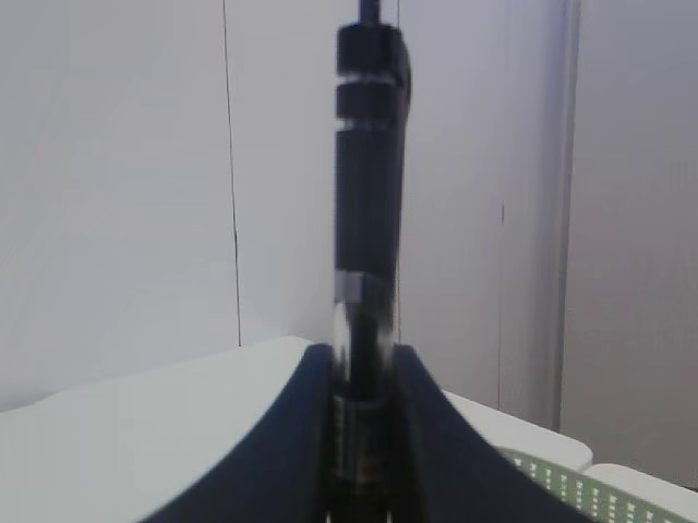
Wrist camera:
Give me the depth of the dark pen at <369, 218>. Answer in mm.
84 mm
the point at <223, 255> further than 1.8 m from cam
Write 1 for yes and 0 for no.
0
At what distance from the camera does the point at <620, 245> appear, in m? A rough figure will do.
1.51 m
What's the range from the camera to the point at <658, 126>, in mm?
1430 mm
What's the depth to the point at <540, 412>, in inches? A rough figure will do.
64 in
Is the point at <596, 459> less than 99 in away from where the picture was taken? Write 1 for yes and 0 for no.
1
